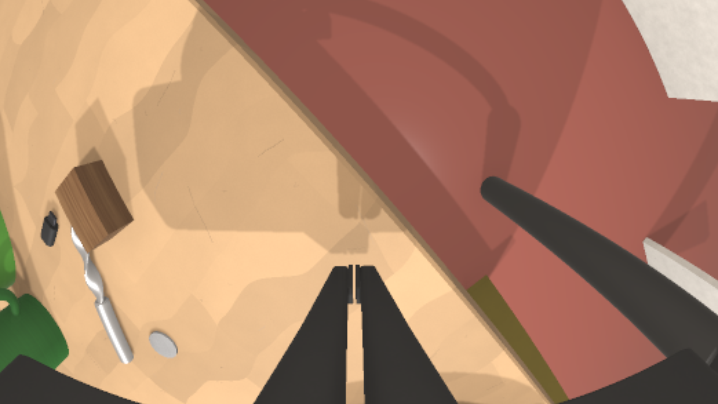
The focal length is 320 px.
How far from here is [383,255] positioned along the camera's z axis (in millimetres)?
142

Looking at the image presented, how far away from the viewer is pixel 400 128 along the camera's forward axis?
0.955 metres

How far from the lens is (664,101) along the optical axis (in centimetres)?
89.0

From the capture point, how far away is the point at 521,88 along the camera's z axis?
912 millimetres

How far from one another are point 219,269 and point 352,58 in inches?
34.93

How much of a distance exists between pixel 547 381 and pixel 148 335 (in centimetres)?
80.8

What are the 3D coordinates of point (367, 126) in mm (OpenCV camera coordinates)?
(26, -233, 953)

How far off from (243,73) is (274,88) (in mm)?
16

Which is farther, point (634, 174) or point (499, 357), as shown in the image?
point (634, 174)

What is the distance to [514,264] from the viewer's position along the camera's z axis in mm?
1084

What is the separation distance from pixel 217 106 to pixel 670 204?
6.037 ft

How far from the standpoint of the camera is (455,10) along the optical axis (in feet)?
2.777

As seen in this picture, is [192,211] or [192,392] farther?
[192,392]

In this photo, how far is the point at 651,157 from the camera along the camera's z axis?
3.156 ft

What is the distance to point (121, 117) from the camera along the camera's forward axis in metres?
0.123

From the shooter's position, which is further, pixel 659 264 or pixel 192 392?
pixel 659 264

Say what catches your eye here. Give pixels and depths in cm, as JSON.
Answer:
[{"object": "mug", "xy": [24, 331], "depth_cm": 13.0}, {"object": "plug", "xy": [50, 229], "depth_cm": 13.2}, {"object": "coin", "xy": [163, 344], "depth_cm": 15.9}, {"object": "block", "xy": [93, 204], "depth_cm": 11.3}]

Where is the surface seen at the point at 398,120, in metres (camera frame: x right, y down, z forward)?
(0.124, -0.251, 0.948)
